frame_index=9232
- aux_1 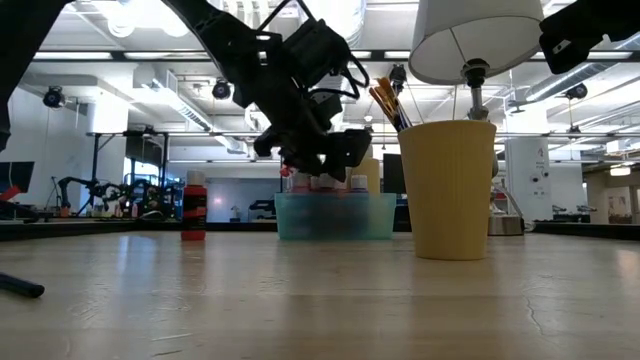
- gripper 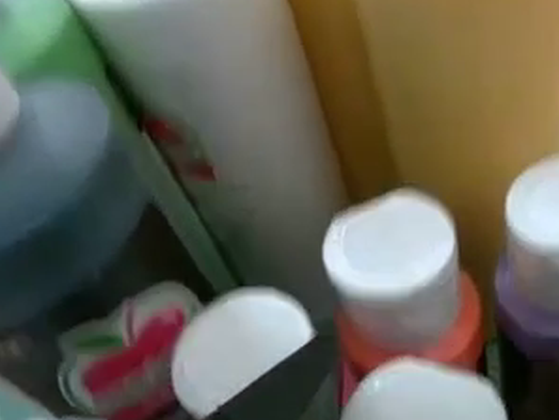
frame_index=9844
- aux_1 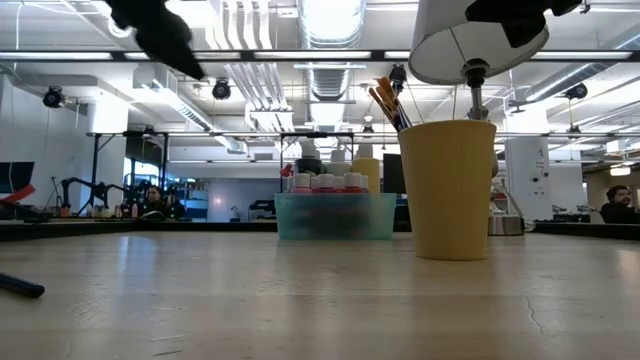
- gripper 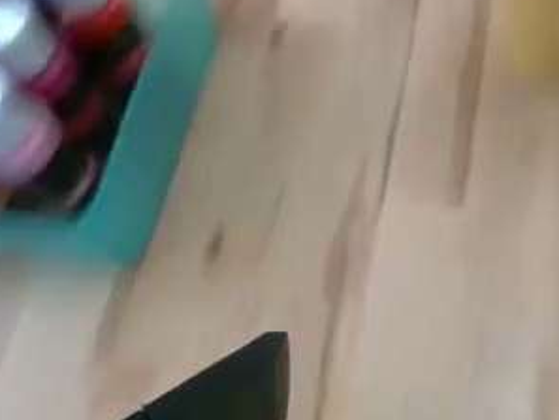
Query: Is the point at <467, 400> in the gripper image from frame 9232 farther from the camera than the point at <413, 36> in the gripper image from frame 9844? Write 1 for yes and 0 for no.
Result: 0
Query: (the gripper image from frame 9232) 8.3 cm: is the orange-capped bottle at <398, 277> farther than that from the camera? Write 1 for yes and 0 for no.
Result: 1
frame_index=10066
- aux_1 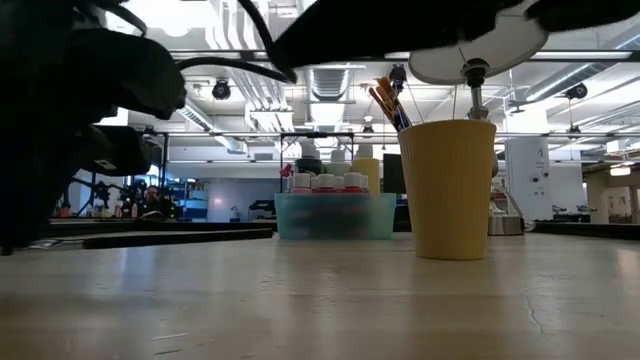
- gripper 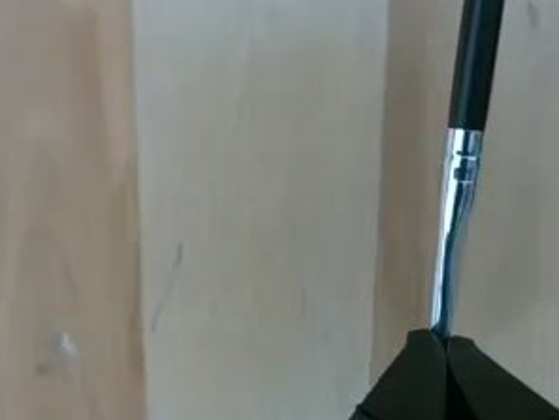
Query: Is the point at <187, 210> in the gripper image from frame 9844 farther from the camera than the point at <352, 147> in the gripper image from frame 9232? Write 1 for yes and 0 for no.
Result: 1
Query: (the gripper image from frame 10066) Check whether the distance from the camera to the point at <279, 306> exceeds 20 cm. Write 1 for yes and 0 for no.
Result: 0
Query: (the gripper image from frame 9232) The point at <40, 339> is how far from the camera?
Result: 10.7 cm
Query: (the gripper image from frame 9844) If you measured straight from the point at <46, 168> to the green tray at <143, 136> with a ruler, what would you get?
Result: 4.7 cm
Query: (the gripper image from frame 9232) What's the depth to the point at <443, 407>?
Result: 9.1 cm
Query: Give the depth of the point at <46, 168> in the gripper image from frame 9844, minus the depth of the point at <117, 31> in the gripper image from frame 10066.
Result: 18.8 cm
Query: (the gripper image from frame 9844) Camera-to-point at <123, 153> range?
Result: 29.7 cm
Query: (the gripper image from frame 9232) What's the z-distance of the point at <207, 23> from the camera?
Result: 14.3 cm
